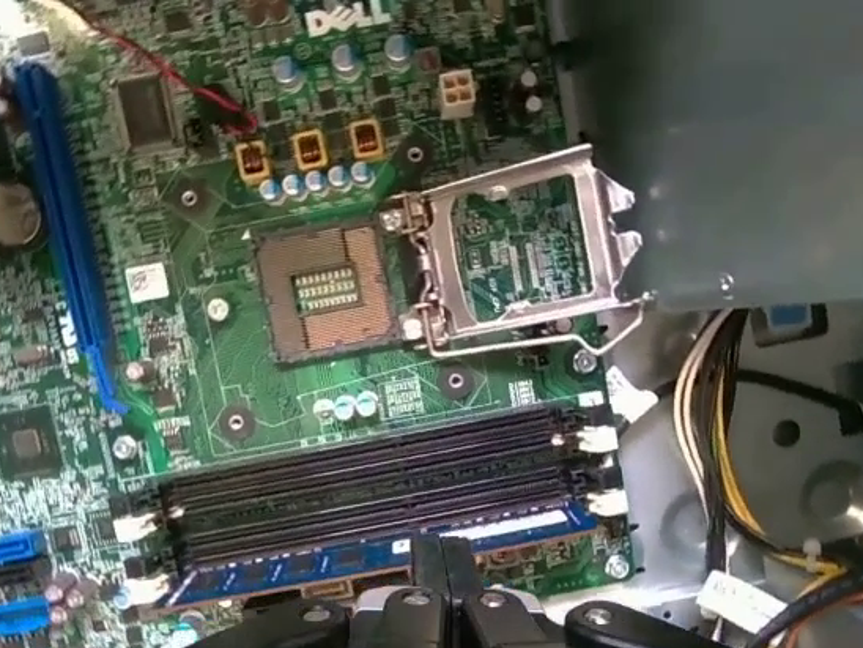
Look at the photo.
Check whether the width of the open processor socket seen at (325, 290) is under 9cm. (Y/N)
Y
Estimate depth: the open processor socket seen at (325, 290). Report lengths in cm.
20.4cm
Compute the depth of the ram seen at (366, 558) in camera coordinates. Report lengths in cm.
19.2cm
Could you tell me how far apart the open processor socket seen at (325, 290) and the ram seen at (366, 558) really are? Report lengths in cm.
8.6cm
